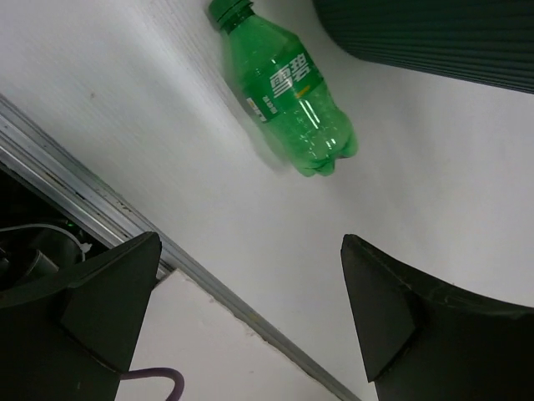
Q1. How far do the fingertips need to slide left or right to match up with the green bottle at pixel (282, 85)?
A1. 2.0 cm right

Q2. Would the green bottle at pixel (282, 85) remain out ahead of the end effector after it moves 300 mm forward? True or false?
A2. false

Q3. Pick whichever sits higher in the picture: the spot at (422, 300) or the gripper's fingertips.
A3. the gripper's fingertips

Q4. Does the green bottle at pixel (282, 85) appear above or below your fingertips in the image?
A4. above

